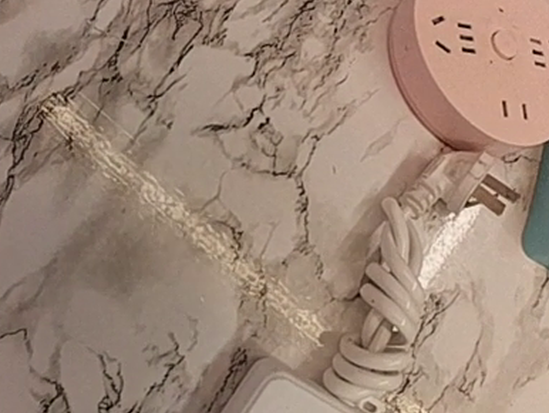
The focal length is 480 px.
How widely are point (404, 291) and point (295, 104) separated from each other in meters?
0.094

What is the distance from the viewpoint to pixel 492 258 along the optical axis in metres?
0.226

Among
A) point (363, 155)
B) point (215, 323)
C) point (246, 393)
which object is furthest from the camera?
point (363, 155)

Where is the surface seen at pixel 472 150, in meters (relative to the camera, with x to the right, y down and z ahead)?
(0.096, -0.028, 0.220)

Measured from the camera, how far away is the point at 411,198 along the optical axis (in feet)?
0.670

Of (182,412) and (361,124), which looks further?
(361,124)

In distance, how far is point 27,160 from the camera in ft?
0.618

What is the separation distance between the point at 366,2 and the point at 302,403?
0.190 metres

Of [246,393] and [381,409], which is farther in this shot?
[381,409]

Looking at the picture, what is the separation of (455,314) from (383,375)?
63mm

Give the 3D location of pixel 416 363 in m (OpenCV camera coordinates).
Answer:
(0.068, 0.073, 0.212)

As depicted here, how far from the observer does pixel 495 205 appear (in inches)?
7.74

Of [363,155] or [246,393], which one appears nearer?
[246,393]

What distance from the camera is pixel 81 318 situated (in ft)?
0.610

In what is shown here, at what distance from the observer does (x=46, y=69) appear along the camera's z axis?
0.194 m

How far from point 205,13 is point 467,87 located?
0.123m

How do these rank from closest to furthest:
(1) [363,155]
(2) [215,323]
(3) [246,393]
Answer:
(3) [246,393]
(2) [215,323]
(1) [363,155]

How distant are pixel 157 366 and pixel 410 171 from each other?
14.4 cm

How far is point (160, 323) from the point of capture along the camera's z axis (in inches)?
7.57

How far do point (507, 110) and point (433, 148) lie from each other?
0.136 feet

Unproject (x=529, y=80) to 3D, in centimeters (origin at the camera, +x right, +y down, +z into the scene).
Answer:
(12.5, -6.3, 20.9)

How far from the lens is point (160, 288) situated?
0.194 m

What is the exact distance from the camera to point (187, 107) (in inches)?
8.04
